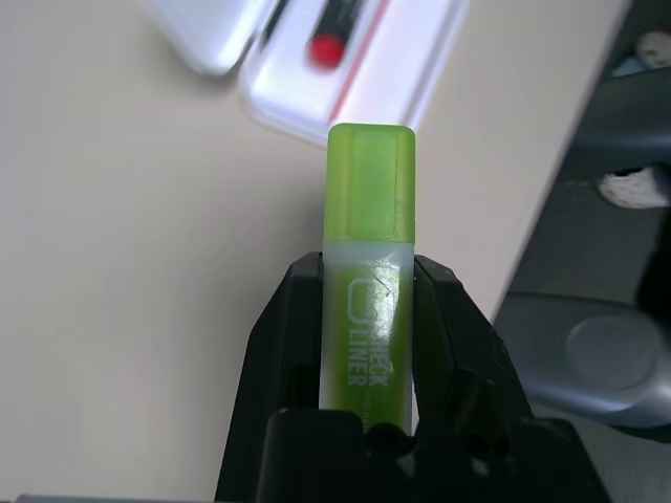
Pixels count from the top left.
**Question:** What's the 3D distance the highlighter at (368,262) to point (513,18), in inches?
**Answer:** Straight line: 7 in.

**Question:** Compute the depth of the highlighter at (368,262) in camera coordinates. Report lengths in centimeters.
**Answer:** Estimated at 10 cm.

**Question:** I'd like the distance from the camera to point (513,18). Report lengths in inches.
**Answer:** 9 in, roughly.

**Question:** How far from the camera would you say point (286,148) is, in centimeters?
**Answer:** About 20 cm from the camera.

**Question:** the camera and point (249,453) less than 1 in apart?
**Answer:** No.

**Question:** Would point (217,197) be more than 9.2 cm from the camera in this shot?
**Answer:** Yes.

